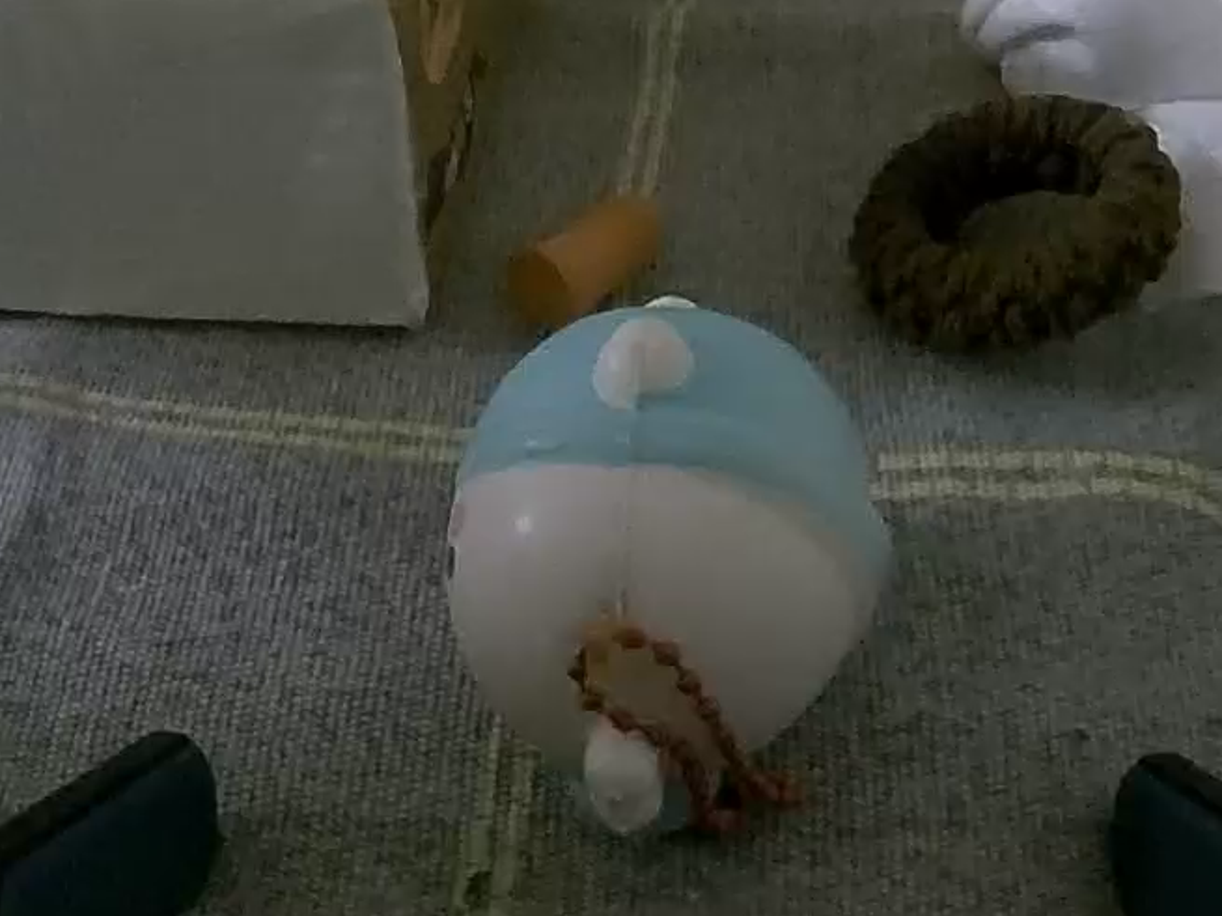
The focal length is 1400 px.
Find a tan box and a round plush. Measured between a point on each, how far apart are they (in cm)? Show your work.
Tan box: at (161, 47), depth: about 16.6 cm
Round plush: at (1032, 215), depth: about 19.8 cm
Gap across the image: about 12.0 cm
Depth gap = 19.8 - 16.6 = 3.2 cm
Straight-line distance = sqrt(gap across the image^2 + depth gap^2) = sqrt(12.0^2 + 3.2^2) = 12.4 cm
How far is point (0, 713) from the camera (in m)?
0.157
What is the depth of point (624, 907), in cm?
14.5
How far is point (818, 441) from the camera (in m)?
0.138
